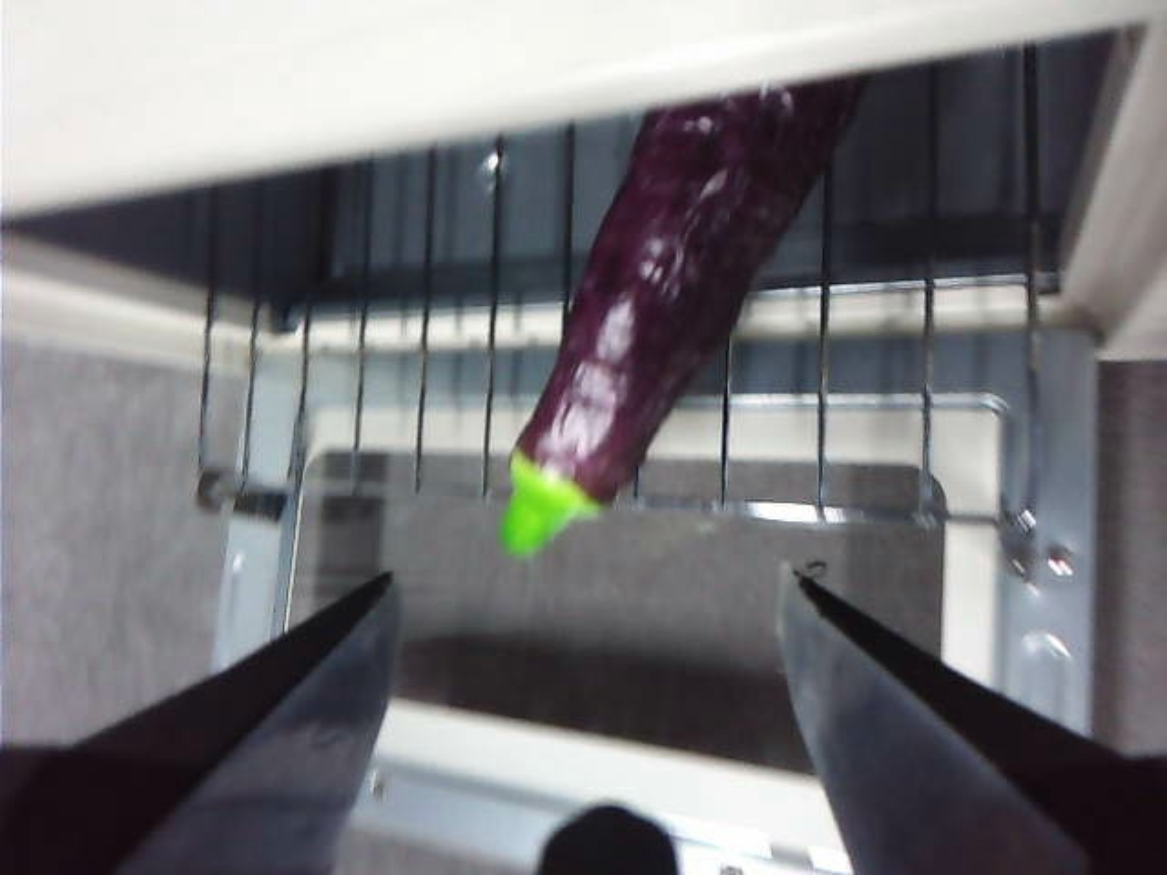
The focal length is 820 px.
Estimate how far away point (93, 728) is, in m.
0.40
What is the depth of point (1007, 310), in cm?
20.6
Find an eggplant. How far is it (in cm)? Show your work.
Position in the image: (684, 274)
Opposite edges: (589, 256), (726, 337)
Size in pixels = √((726 − 589)² + (337 − 256)²) = 159 px
Actual size ≈ 3.5 cm
Depth = focal length × actual size ÷ size in pixels = 820 × 3.5 ÷ 159 = 18.1 cm
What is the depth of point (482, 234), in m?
0.29
